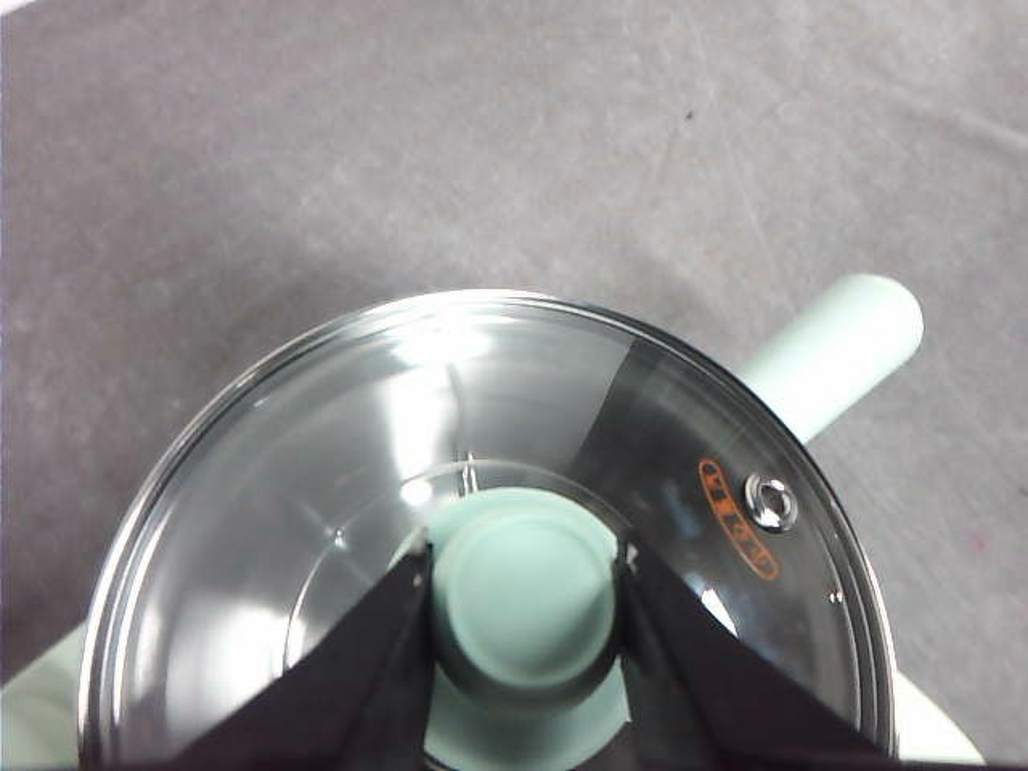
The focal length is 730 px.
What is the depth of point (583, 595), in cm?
11.0
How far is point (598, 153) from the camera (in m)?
0.386
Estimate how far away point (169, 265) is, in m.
0.332
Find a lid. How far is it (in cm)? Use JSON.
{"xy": [370, 432], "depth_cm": 18.1}
